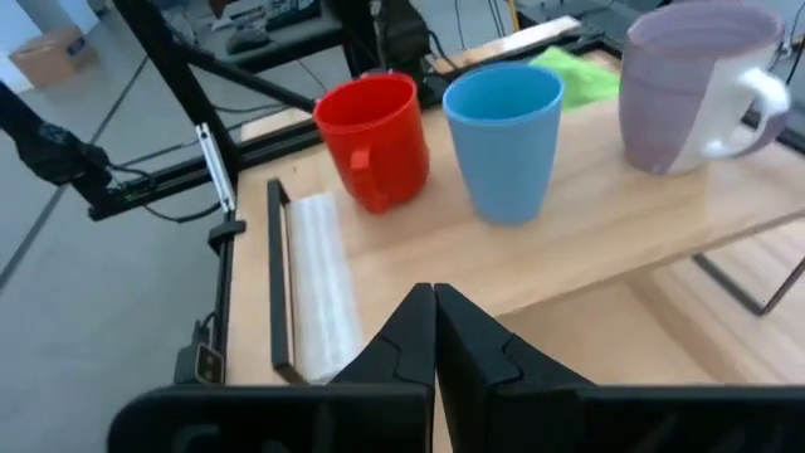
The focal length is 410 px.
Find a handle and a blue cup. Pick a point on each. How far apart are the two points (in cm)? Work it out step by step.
Handle: at (370, 194), depth ~ 34.0 cm
Blue cup: at (501, 102), depth ~ 30.3 cm
Difference in the image plane ~ 12.0 cm
Depth difference = 34.0 - 30.3 = 3.7 cm
Total distance = sqrt(difference in the image plane**2 + depth difference**2) = sqrt(12.0**2 + 3.7**2) = 12.6 cm
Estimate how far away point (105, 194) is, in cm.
73.8
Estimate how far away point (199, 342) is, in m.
0.434
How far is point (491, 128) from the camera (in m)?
0.249
